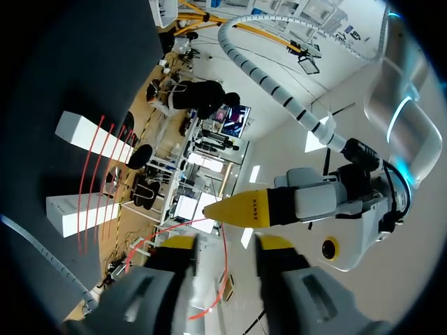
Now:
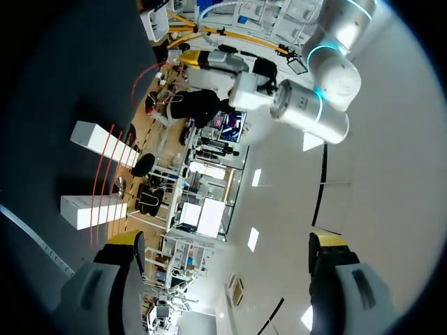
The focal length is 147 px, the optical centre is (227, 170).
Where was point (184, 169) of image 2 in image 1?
[182, 162]
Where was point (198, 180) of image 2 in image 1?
[196, 172]
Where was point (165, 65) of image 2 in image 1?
[170, 53]
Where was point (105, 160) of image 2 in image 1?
[93, 156]
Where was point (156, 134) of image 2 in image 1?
[156, 123]
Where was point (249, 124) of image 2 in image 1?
[251, 119]
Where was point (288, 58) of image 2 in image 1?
[300, 57]
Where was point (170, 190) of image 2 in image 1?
[166, 181]
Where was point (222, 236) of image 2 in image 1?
[215, 230]
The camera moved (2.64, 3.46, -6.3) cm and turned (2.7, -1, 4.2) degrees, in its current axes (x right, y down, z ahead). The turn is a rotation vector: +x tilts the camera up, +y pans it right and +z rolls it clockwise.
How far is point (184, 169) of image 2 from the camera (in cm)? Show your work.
In image 1: (182, 162)
Lens distortion: small
With the camera's turn undone = (182, 162) rotated by (-2.7, 1, -4.2) degrees = (185, 172)
Parallax in y = 172 - 169 = 3 px, too small to triangulate
Estimated depth ≈ 202.9 cm
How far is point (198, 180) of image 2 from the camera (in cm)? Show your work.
In image 1: (196, 172)
Lens distortion: small
With the camera's turn undone = (196, 172) rotated by (-2.7, 1, -4.2) degrees = (199, 181)
Parallax in x = 199 - 198 = 1 px, too small to triangulate
Estimated depth ≈ 352.2 cm
